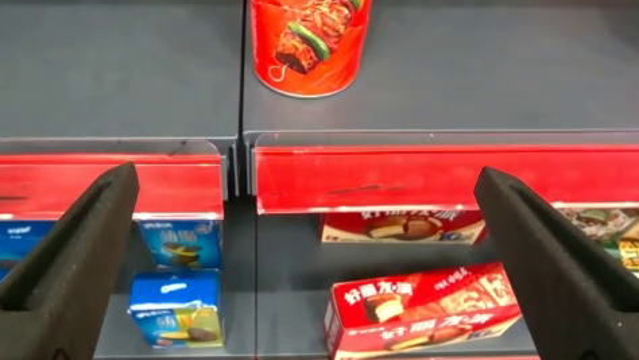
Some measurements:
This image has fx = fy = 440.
Report the depth value at the red can seen at (308, 18).
Answer:
About 22.8 cm
Report the depth value at the red box seen at (429, 314).
Answer:
About 50.6 cm
Report the depth value at the surface at (572, 105).
Answer:
About 27.8 cm
Report the depth value at the surface at (297, 349).
Answer:
About 56.9 cm
Report the depth value at the surface at (165, 157).
Answer:
About 23.7 cm
Report the depth value at the surface at (471, 359).
Answer:
About 58.9 cm
Depth of the surface at (445, 120) from the viewer?
Answer:
About 26.4 cm
Tell me how far into the scene the surface at (225, 341) sits, measured from the camera.
Answer:
About 56.6 cm
